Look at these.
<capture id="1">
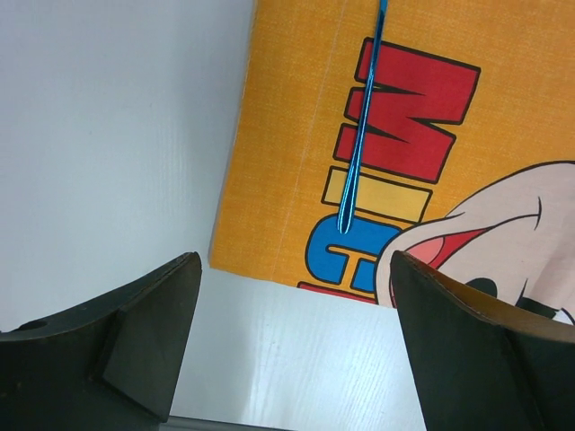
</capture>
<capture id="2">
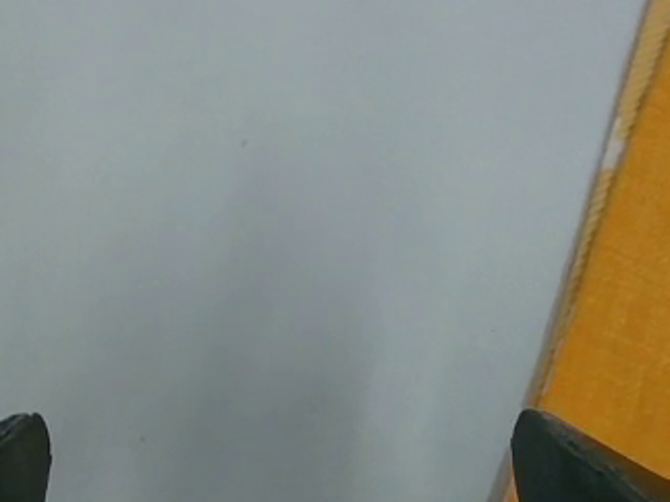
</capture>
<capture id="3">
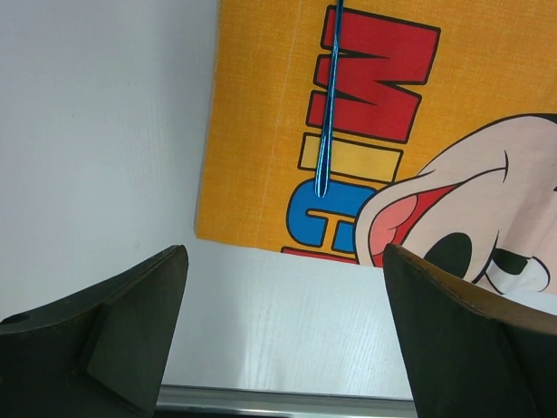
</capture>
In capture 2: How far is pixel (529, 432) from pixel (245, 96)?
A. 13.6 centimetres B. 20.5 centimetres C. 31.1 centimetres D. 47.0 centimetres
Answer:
A
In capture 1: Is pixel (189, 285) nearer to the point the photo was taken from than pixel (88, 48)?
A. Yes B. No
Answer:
A
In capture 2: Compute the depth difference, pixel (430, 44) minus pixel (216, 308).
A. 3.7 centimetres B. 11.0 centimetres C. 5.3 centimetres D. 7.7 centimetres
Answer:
A
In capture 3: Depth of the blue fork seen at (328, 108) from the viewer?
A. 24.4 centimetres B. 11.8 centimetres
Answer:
A
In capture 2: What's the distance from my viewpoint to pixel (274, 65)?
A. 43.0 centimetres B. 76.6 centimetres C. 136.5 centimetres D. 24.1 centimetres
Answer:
D
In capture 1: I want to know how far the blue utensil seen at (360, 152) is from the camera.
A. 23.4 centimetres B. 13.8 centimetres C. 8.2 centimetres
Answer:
A
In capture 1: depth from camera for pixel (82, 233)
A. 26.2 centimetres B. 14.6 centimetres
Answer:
A
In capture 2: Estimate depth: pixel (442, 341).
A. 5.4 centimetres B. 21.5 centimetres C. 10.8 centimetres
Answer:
B
